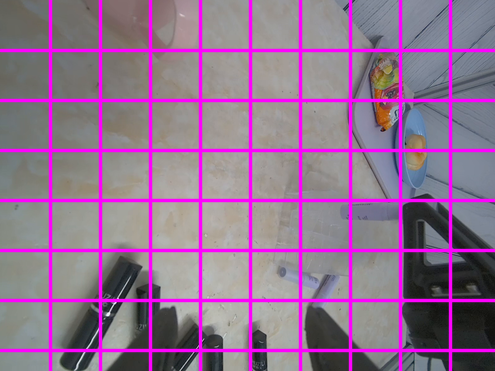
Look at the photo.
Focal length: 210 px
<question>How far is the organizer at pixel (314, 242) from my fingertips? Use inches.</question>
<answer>10.8 inches.</answer>
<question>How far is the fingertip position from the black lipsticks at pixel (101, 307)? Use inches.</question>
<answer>4.8 inches.</answer>
